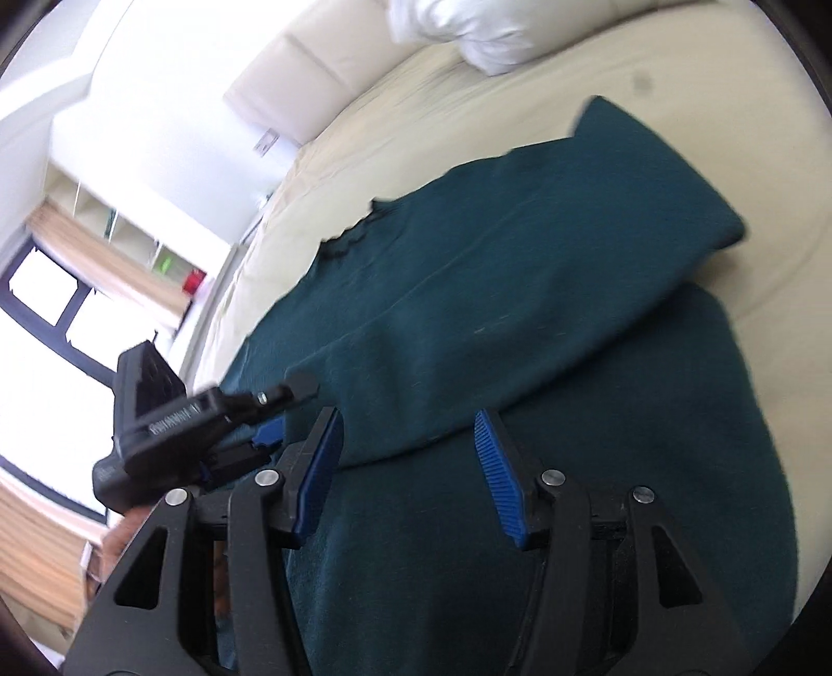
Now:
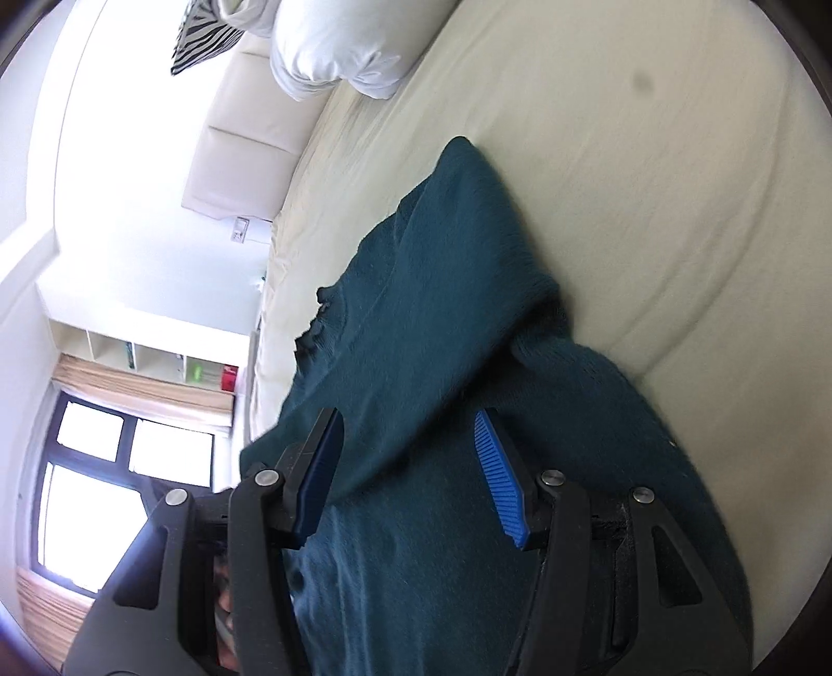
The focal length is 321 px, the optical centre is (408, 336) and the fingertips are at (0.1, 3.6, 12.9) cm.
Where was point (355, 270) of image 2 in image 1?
[434, 190]
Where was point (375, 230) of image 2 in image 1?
[472, 163]
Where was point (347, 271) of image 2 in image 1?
[421, 190]
